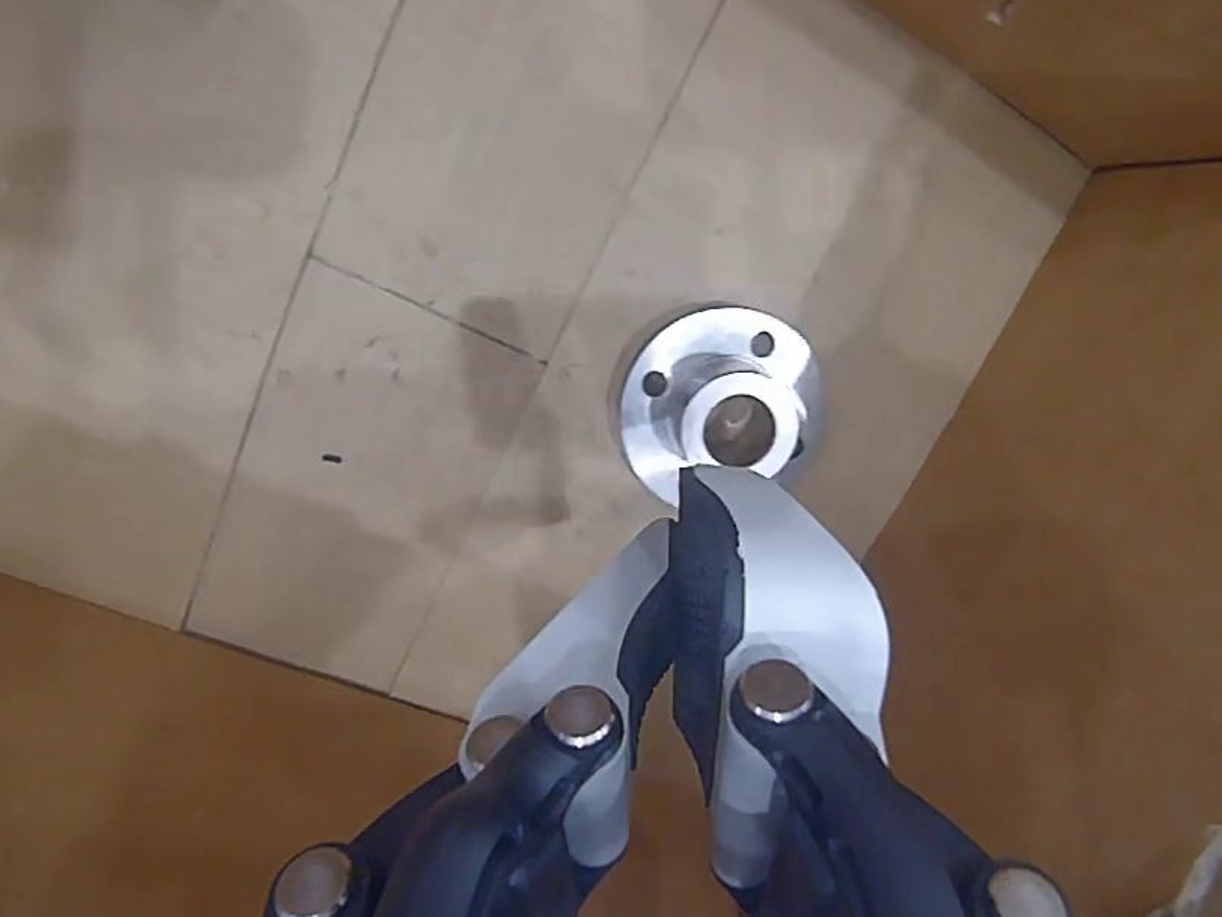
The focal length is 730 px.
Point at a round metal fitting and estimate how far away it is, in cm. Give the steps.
Location: (723, 383)
Edges: (619, 423), (819, 372)
Span in the image = √((819 − 619)² + (423 − 372)²) = 206 px
Actual span ≈ 5.7 cm
Distance from the camera = focal length × actual span ÷ span in the image = 730 × 5.7 ÷ 206 = 20.2 cm
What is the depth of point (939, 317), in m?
0.202
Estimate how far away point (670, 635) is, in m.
0.107
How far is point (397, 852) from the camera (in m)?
0.075
